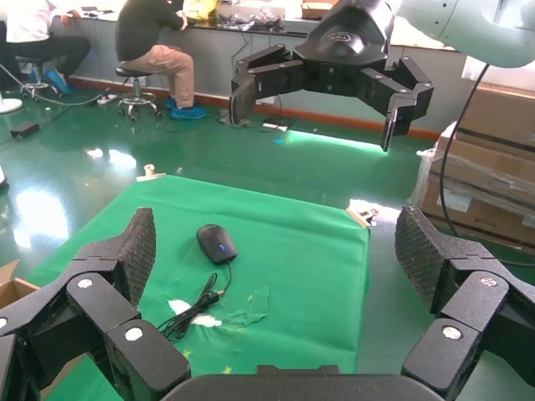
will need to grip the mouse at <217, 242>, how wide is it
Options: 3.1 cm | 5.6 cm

5.6 cm

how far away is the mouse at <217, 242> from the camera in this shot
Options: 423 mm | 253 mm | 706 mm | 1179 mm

706 mm

